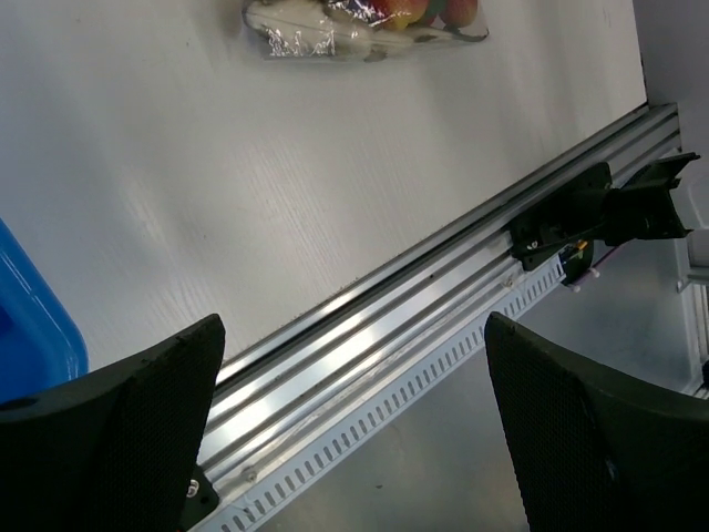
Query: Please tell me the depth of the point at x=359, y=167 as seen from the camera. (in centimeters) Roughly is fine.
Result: Close to 41 centimeters.
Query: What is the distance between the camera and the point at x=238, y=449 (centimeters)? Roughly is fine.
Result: About 38 centimeters.
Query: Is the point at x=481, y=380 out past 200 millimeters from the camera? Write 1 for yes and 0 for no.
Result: 1
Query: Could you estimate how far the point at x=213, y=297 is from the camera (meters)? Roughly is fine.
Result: 0.35 meters.
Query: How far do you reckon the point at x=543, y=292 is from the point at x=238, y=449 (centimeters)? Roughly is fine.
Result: They're about 41 centimeters apart.
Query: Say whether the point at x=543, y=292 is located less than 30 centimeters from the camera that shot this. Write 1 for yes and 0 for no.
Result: 0
